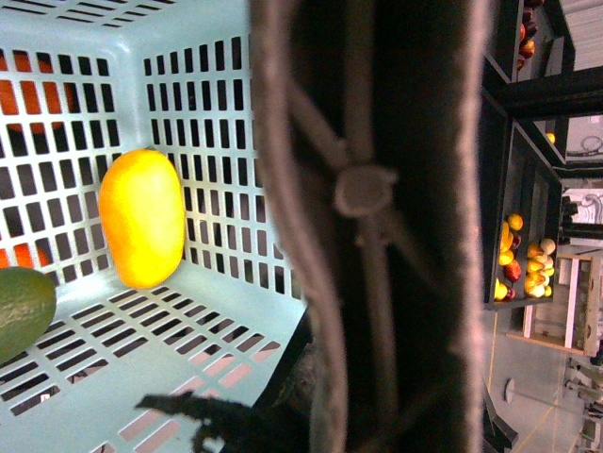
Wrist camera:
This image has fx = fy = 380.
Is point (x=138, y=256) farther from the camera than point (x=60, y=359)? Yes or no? yes
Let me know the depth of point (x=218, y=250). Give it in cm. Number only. 32.6
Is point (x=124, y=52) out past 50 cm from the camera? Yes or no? no
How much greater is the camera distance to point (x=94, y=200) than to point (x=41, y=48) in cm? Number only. 5.0
